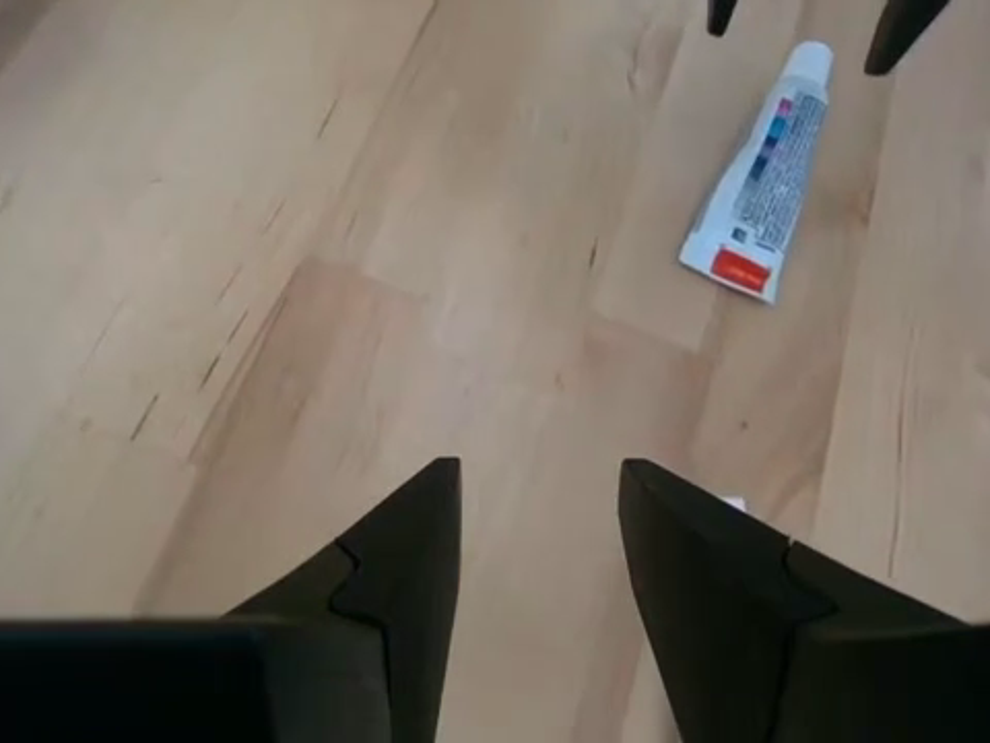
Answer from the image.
- Describe the move, relative to the hand, that would put the fingertips at the small white tube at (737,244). Use m. Number only. Positive means right and down and forward.
= +0.078, -0.020, +0.139
